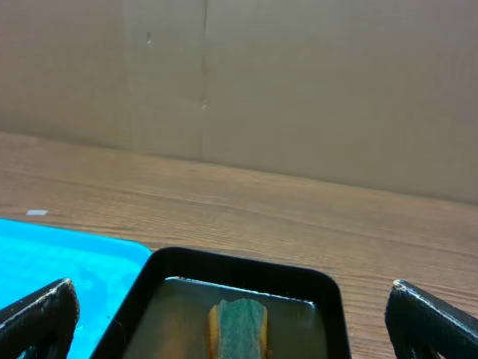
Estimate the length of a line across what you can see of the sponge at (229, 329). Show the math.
Real size: about 5.0 cm
Endpoints: (207, 329), (267, 329)
Apparent size = 267 - 207 = 60 px
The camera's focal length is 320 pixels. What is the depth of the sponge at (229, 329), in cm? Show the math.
Distance = focal length * real size / apparent size = 320 * 5.0 / 60 = 26.7 cm
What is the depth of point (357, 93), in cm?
54.5
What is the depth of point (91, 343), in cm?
27.1
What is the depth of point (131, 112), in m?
0.64
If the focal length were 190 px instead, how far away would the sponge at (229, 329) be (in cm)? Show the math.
Distance = focal length * real size / apparent size = 190 * 5.0 / 60 = 15.8 cm
